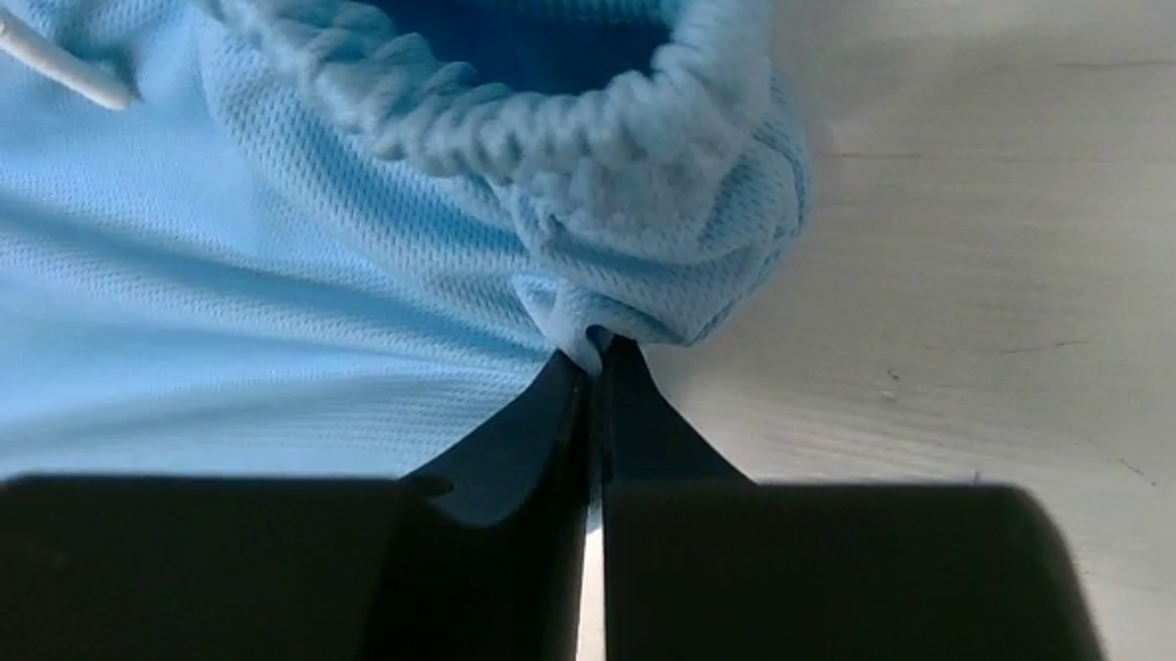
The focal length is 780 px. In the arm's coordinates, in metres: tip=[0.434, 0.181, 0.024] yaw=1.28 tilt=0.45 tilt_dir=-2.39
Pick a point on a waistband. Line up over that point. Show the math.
Waistband: at (499, 128)
Spot straight below the gripper: (618, 311)
Gap right in the picture ≈ -0.006 m
Gap up in the picture ≈ 0.052 m
Picture right, in the arm's axes = (cos(yaw), sin(yaw)) = (cos(1.28), sin(1.28)) = (0.287, 0.958)
Picture up, in the arm's axes = (-sin(yaw), cos(yaw)) = (-0.958, 0.287)
Move = gap right × picture right + gap up × picture up = -0.006 × (0.287, 0.958) + 0.052 × (-0.958, 0.287) = (-0.052, 0.009) m
Goal = tip + move = (0.434, 0.181) + (-0.052, 0.009) = (0.382, 0.190) m
Distance to move = √((-0.052)² + 0.009²) = 0.053 m
Already lined up (within 0.02 m)? 0.053 ≥ 0.02, so no
